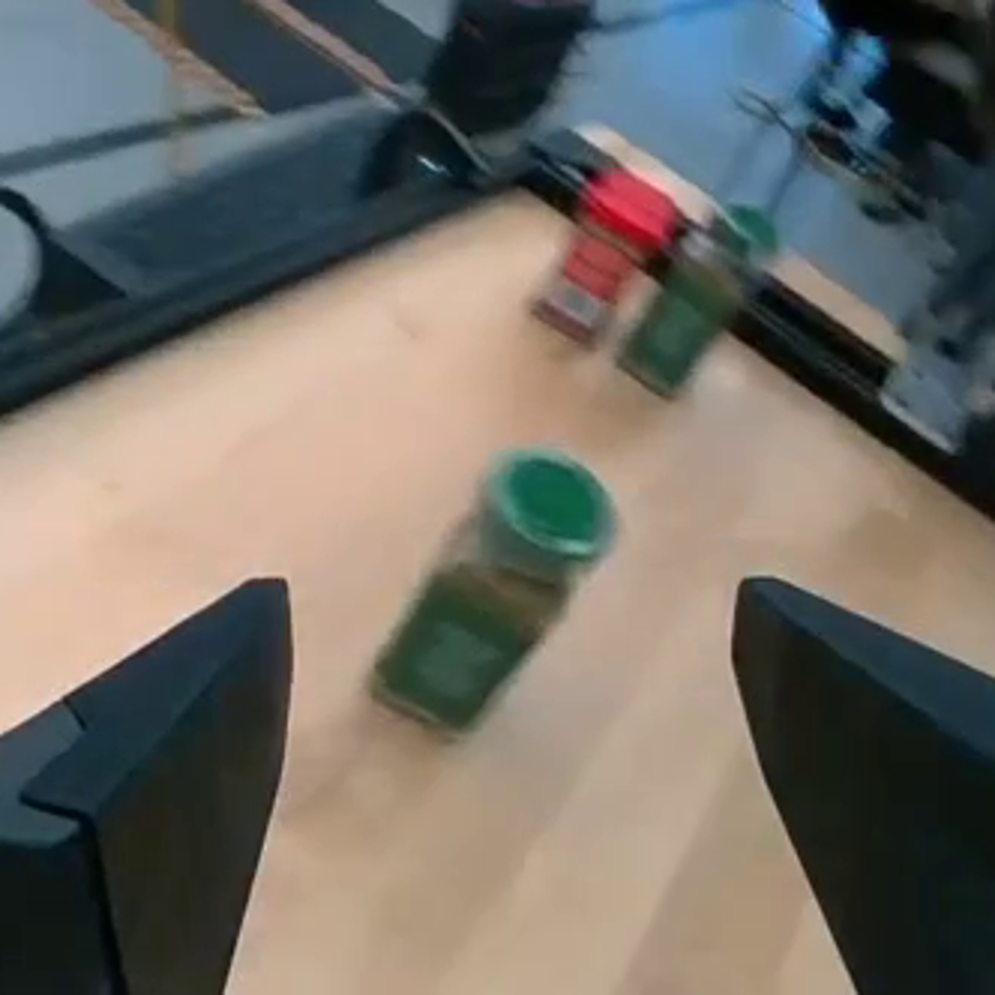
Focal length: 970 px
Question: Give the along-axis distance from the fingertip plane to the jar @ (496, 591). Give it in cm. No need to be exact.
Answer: 17 cm

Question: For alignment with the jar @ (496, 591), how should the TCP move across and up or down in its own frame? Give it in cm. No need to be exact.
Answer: 1 cm right and 8 cm down

